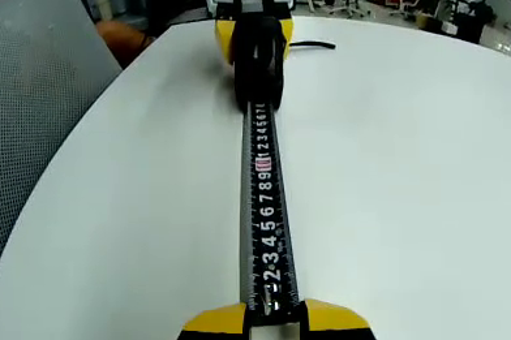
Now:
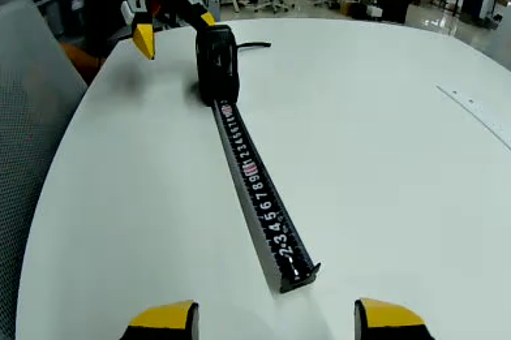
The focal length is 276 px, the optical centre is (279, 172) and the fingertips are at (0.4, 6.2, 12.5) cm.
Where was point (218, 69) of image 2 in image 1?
[255, 63]
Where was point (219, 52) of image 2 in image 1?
[257, 43]
